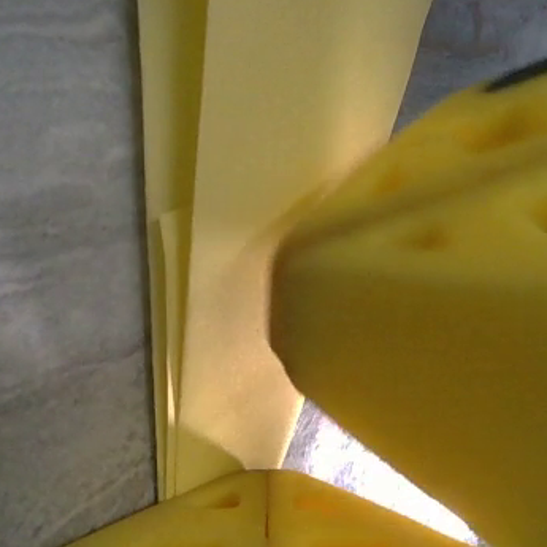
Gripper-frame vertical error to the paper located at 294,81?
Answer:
5.9cm up
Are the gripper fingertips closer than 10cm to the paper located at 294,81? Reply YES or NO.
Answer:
YES
